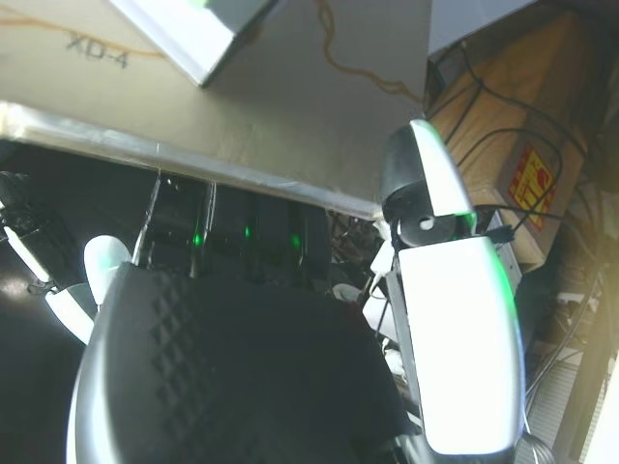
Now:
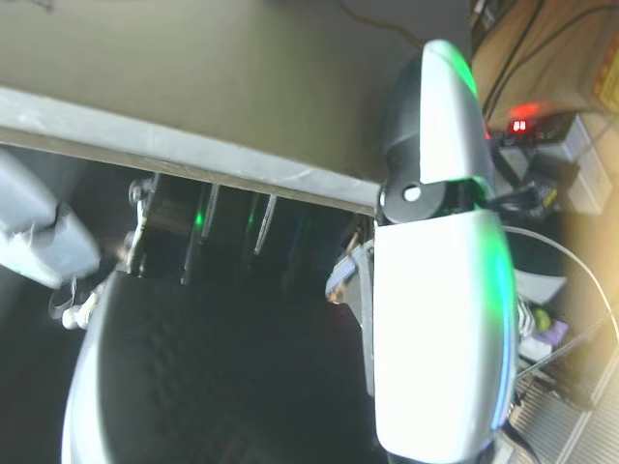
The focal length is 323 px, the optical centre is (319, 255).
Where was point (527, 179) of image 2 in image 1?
hidden
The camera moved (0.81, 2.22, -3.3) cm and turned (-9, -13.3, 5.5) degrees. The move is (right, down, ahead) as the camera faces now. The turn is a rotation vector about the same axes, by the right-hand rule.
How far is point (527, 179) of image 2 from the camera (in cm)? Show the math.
Same point in image 1: hidden, so can't triangulate
Depth ≈ 45.7 cm
